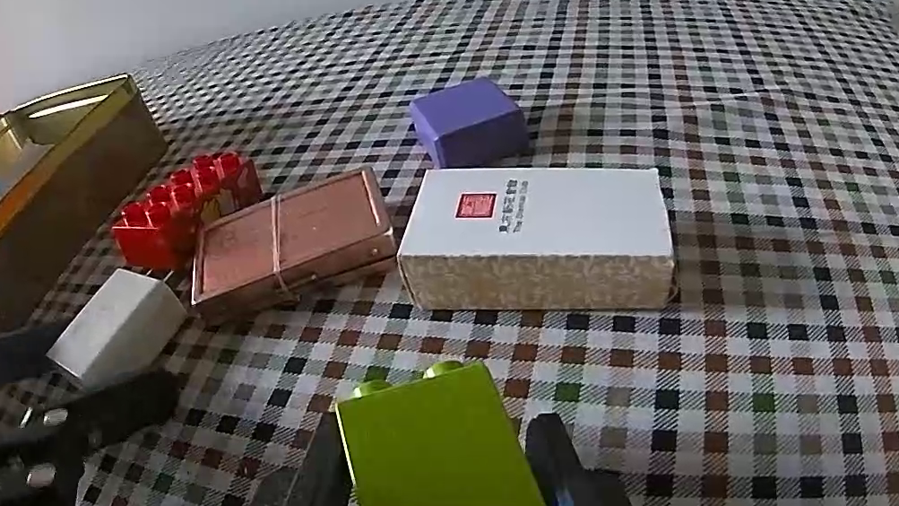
### With an aperture of 2.9 centimeters, is the gripper wide enough for the white carton near column 542, row 237?
No.

### Using the wrist camera's axes, express the position of the purple box near column 467, row 123 relative to the white carton near column 542, row 237 as left/right, up/down and forward/back distances.
1.6 centimeters to the left, then 4.9 centimeters up, then 5.8 centimeters forward.

